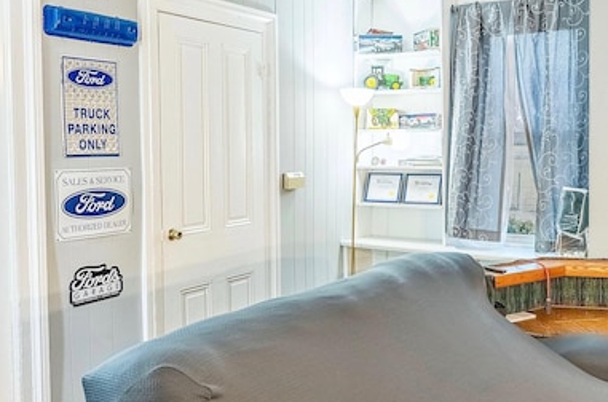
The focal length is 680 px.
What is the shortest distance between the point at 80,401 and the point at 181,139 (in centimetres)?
130

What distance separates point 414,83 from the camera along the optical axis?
459 centimetres

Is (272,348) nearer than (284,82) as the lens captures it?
Yes

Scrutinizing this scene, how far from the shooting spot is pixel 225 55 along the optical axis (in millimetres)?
3749

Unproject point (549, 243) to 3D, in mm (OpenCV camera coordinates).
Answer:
(1493, 257, 4076)

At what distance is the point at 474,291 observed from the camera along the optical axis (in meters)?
2.23

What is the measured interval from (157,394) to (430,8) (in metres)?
3.87

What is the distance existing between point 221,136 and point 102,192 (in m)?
0.84

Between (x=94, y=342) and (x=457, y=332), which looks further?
(x=94, y=342)

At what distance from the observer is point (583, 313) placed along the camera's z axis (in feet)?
11.1

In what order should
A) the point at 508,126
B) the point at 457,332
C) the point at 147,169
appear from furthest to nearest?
the point at 508,126 > the point at 147,169 > the point at 457,332

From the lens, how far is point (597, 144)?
12.2ft

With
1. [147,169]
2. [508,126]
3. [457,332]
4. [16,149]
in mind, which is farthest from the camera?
[508,126]

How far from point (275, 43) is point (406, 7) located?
114 cm

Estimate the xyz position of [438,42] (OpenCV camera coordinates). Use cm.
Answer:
(89, -106, 446)

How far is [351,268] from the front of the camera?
4810 millimetres

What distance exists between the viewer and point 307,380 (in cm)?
143

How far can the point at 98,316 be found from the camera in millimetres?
3157

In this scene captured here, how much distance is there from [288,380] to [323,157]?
10.6 feet

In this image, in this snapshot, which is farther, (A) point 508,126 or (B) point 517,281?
(A) point 508,126

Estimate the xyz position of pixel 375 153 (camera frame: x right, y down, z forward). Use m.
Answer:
(0.52, -0.34, 4.86)

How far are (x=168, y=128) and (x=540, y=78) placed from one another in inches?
88.0

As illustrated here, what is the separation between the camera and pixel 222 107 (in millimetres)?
3763
